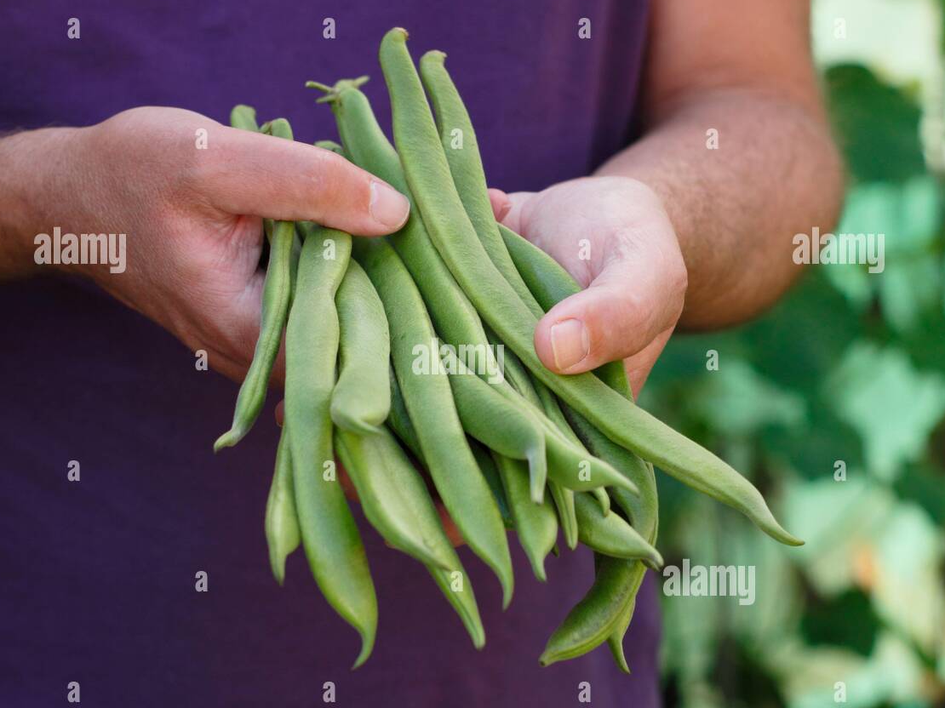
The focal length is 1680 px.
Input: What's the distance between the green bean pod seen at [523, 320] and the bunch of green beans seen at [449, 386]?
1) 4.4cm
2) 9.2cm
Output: 1)
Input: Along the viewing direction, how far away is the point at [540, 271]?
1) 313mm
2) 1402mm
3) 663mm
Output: 3)
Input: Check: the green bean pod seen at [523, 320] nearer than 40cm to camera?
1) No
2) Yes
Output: 1)
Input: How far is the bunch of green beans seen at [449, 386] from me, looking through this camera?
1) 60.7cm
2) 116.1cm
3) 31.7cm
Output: 1)
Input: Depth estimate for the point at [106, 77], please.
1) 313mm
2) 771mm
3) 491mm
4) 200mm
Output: 2)
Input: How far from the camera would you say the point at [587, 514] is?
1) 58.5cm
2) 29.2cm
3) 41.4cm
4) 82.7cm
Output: 1)
